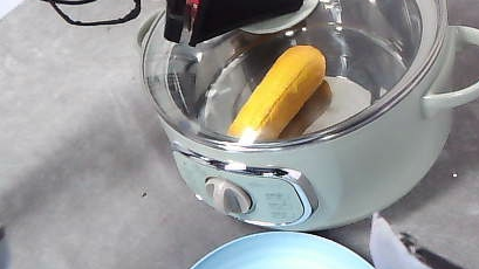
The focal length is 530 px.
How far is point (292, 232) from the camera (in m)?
0.432
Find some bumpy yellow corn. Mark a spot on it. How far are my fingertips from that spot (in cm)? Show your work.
Where the fingertips would meet: at (195, 240), depth: about 13.4 cm
Bumpy yellow corn: at (296, 73), depth: about 45.8 cm
Forward = object depth - fingertip depth = 45.8 - 13.4 = 32.4 cm
Right of the fingertips: about 8.8 cm
Down from the fingertips: about -8.3 cm
Distance = sqrt(forward^2 + right^2 + down^2) = sqrt(32.4^2 + 8.8^2 + (-8.3)^2) = 34.6 cm
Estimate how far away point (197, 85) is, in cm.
48.5
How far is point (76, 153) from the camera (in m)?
0.612
